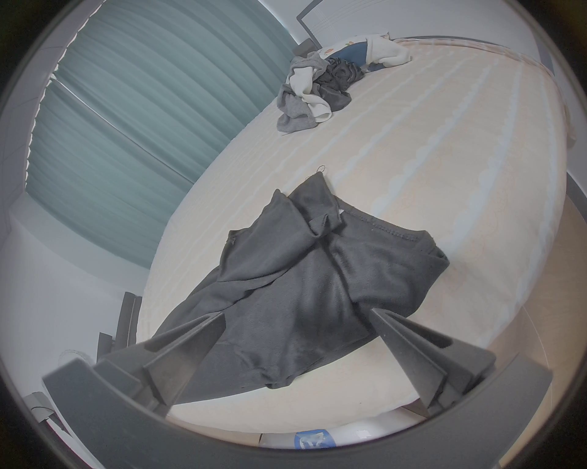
[INFO] depth at pixel [298, 278] (centimetres): 15.6
[INFO] camera depth of pixel [335, 261] (centimetres): 14.2
[INFO] pixel [329, 108] z-depth (centimetres): 30.0
[INFO] depth to pixel [166, 289] (centimetres): 45.6
[INFO] sensor-to-pixel [246, 97] distance (centimetres): 112.7
[INFO] Distance (pixel [388, 209], pixel [371, 262]) (centimetres): 5.9
[INFO] pixel [388, 209] z-depth (centimetres): 14.2
[INFO] d(pixel [329, 108], pixel [335, 261]) (centimetres): 35.6
